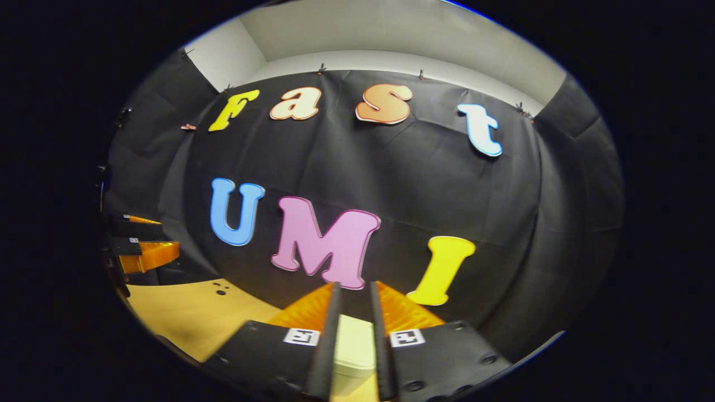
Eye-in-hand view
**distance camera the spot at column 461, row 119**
51.2 centimeters

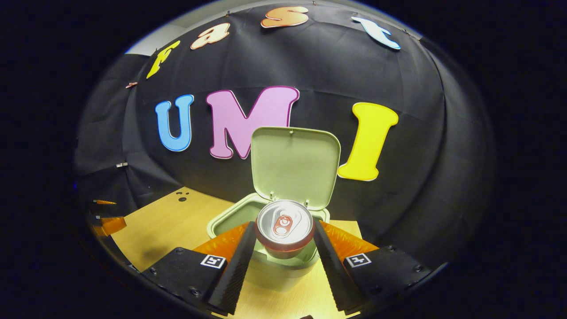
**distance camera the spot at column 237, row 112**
43.8 centimeters

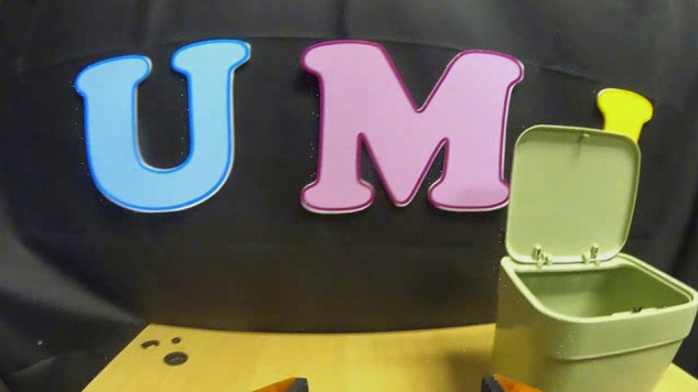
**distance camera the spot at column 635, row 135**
54.1 centimeters

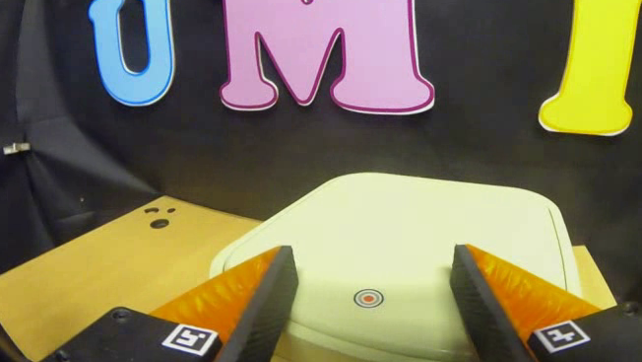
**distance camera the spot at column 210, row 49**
47.4 centimeters

